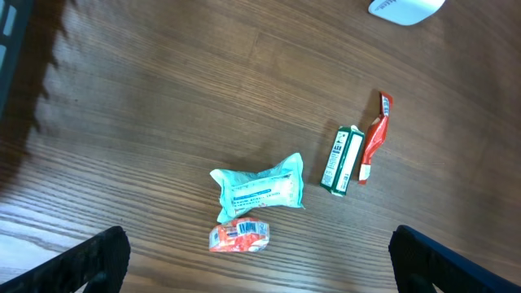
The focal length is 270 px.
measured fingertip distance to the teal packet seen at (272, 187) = 242 mm.
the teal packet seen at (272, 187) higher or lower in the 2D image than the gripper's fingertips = Higher.
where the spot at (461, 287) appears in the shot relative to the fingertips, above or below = Below.
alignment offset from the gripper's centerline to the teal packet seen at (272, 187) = Right: 14 mm and down: 122 mm.
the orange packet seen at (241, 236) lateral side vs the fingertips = Left.
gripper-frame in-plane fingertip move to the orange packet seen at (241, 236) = Left: 25 mm and down: 173 mm.
